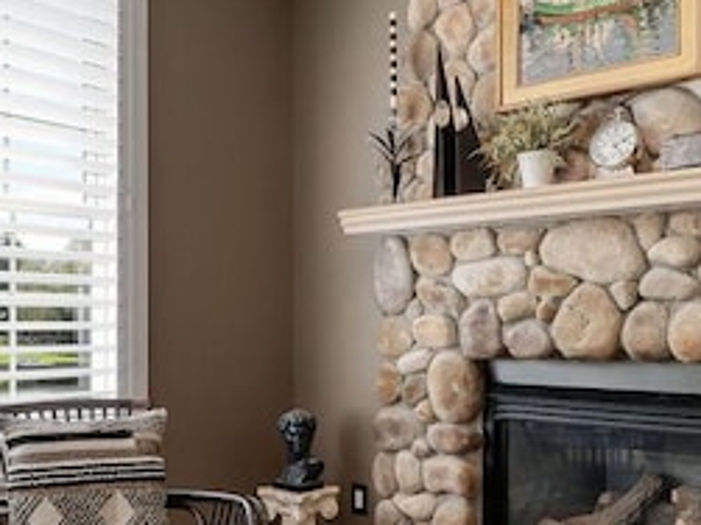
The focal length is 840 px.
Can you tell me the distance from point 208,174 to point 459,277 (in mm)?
1183

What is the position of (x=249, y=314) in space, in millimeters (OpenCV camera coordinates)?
(-451, 238, 3736)

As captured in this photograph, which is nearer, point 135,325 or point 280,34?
point 135,325

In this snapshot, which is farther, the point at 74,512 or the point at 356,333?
the point at 356,333

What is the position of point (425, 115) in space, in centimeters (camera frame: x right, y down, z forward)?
(30, -58, 339)

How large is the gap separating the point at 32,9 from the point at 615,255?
2188 mm

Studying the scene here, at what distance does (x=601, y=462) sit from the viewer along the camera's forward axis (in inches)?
118

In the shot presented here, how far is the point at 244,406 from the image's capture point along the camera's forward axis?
12.1 feet

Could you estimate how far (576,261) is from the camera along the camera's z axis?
9.49 ft

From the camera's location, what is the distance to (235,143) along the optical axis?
3.73m

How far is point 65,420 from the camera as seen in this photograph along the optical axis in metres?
2.66

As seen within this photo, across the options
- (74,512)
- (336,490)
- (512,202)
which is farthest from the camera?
(336,490)

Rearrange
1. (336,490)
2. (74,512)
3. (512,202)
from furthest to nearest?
(336,490)
(512,202)
(74,512)

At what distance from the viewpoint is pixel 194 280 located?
352 centimetres

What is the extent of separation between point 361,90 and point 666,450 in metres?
1.96

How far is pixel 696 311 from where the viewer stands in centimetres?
261

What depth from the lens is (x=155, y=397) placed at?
3338 mm

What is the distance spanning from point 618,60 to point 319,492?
199 centimetres

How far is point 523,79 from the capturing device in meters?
3.10

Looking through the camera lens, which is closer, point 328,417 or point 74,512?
point 74,512

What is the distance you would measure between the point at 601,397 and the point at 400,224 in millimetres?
960

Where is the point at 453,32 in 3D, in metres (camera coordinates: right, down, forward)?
(0.40, -0.89, 3.33)

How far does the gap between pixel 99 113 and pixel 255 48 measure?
0.92 meters
